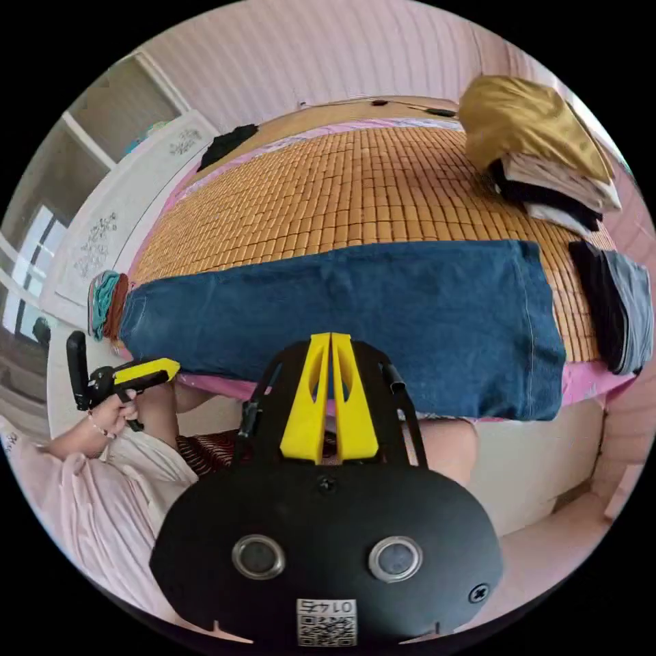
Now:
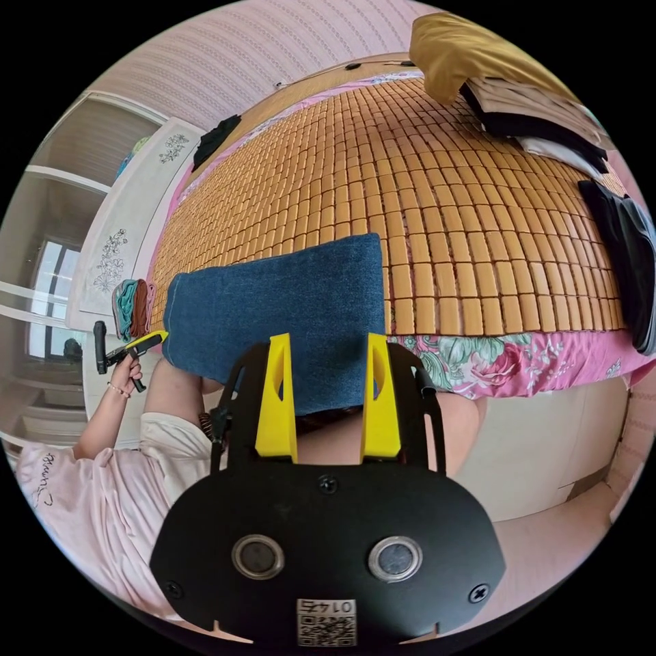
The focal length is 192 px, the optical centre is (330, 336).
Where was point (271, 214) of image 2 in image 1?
[289, 234]
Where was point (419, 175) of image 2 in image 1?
[442, 226]
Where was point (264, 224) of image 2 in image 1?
[280, 242]
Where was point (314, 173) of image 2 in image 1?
[340, 203]
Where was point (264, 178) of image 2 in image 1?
[281, 195]
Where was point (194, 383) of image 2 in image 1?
[170, 399]
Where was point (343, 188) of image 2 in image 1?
[371, 224]
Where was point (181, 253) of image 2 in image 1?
[173, 255]
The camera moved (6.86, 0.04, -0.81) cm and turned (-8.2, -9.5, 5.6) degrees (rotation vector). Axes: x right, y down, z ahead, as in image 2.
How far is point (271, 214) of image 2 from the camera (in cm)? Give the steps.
Match in image 1: (289, 234)
Lens distortion: too large to triangulate
Depth by eye ~ 31.3 cm
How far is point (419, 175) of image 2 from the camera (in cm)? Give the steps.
Match in image 1: (442, 226)
Lens distortion: too large to triangulate
Depth by eye ~ 19.2 cm
